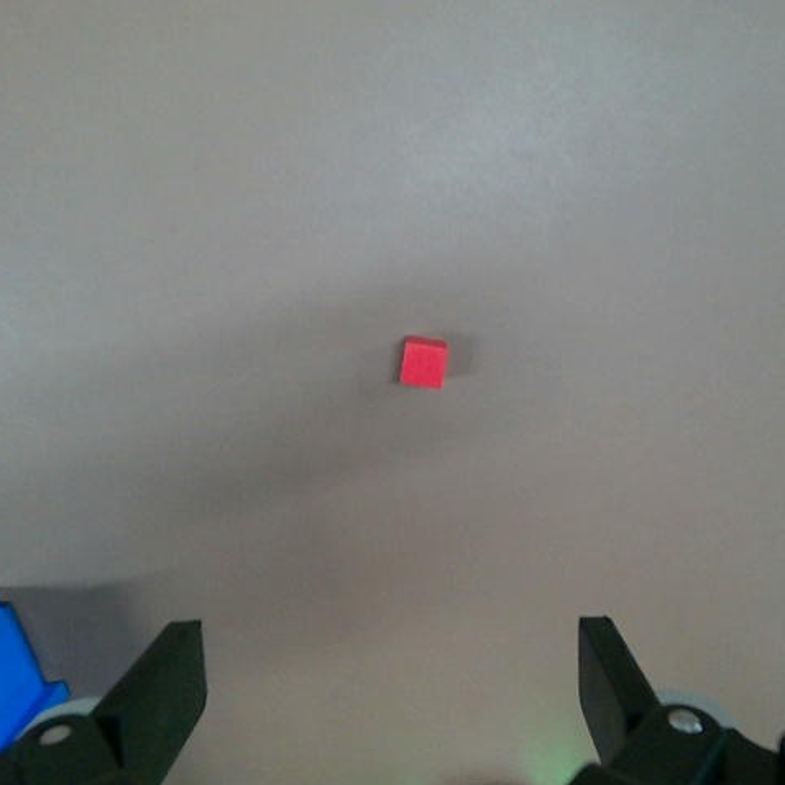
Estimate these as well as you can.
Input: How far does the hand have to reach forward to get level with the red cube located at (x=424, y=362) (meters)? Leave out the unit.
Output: 0.381
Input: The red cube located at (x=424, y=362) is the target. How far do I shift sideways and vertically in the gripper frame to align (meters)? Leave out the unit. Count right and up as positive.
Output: [0.006, 0.045]
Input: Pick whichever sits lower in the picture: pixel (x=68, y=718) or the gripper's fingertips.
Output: Pixel (x=68, y=718)
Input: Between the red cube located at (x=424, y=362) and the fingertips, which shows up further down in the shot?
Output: The fingertips
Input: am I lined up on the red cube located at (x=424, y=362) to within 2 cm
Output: No
